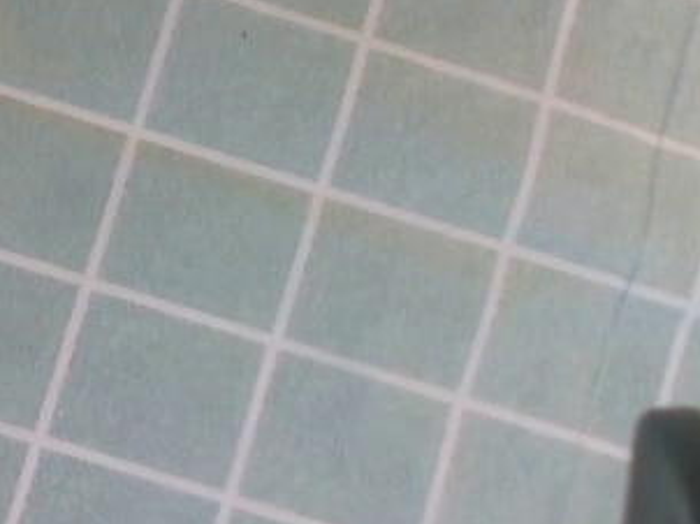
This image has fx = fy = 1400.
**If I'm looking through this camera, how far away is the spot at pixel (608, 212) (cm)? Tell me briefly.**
In this image, the depth of the spot at pixel (608, 212) is roughly 36.7 cm.

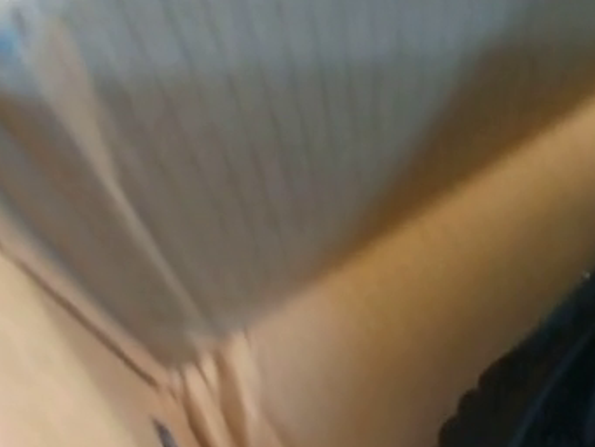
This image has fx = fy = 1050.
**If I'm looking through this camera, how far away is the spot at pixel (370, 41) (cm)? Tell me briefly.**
In this image, the depth of the spot at pixel (370, 41) is roughly 14.7 cm.

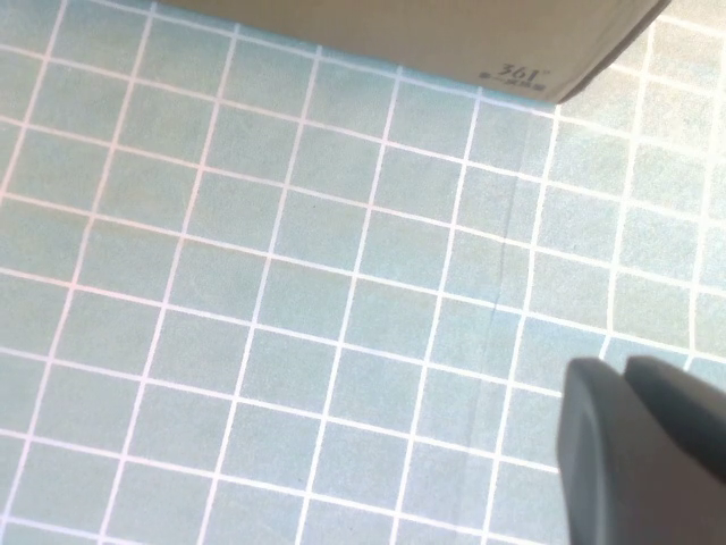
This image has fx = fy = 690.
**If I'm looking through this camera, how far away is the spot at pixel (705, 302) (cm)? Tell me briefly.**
In this image, the depth of the spot at pixel (705, 302) is roughly 40.2 cm.

